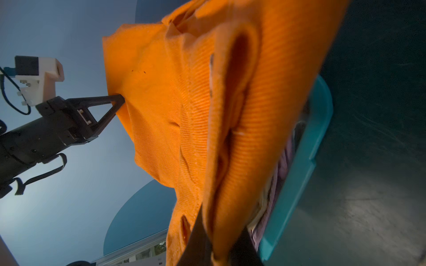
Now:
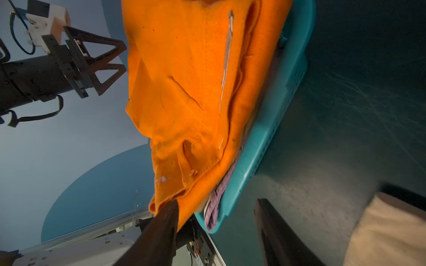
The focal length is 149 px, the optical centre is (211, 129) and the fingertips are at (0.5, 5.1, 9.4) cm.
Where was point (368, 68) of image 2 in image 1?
[400, 116]
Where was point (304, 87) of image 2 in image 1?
[332, 128]
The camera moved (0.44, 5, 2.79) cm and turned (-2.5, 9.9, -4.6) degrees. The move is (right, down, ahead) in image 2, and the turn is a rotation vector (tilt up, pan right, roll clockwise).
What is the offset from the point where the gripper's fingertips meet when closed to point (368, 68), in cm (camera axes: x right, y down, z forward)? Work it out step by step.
In image 1: (400, 116)
Lens distortion: small
Corrected for the turn = (400, 116) rotated by (2.5, -9.9, 4.6) degrees = (345, 124)
Disparity in y = 124 − 68 = 56 px
Pixels from centre = 124 − 129 = -5 px
Depth = (focal length × move down − pixels from centre × move ahead) ÷ disparity = (149 × 5 − (-5) × 2.79) ÷ 56 = (745 − (-13.95)) ÷ 56 = 758.95 ÷ 56 = 13.6 cm
Right of the camera ≈ 14.3 cm
Down from the camera ≈ -5.2 cm
From the fingertips = (right, down, depth) − fingertips = (14.3, -5.2, 13.6) − (0.5, 5.1, 9.4) = (13.8, -10.3, 4.2) cm
Would closing now pinch that exact spot? no
